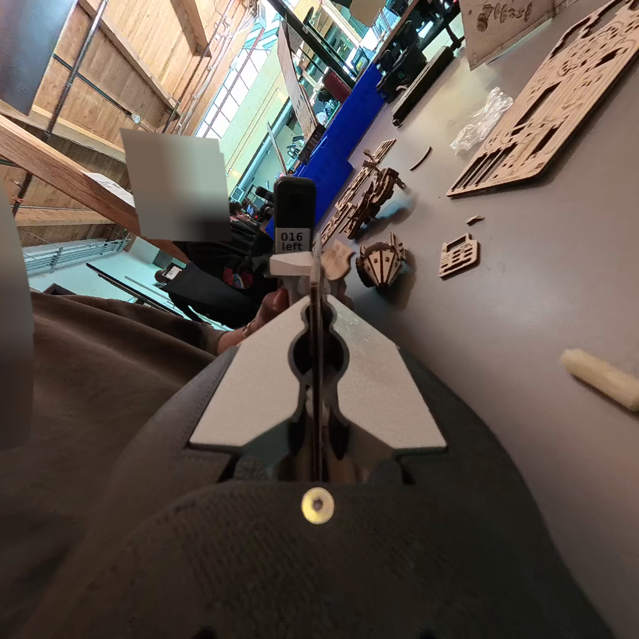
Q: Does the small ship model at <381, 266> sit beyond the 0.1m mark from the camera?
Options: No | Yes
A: Yes
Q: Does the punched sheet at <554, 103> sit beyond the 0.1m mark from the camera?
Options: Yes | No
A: Yes
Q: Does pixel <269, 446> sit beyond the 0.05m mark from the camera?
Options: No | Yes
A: Yes
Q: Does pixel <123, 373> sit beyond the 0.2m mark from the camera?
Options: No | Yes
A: Yes
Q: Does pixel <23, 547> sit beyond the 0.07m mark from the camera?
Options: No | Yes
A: Yes
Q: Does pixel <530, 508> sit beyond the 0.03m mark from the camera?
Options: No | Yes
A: Yes
